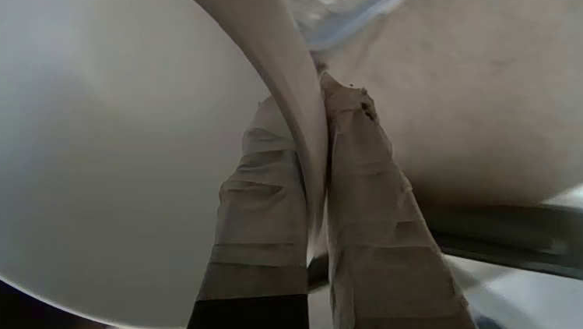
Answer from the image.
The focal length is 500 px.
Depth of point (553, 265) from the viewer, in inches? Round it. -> It's about 20 inches away.
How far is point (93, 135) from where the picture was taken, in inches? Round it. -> It's roughly 5 inches from the lens.
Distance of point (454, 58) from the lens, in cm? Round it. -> About 66 centimeters.
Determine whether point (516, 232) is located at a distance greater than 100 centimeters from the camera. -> No.
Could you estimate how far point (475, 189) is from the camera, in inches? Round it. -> The camera is 29 inches from point (475, 189).
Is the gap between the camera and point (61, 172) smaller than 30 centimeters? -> Yes.
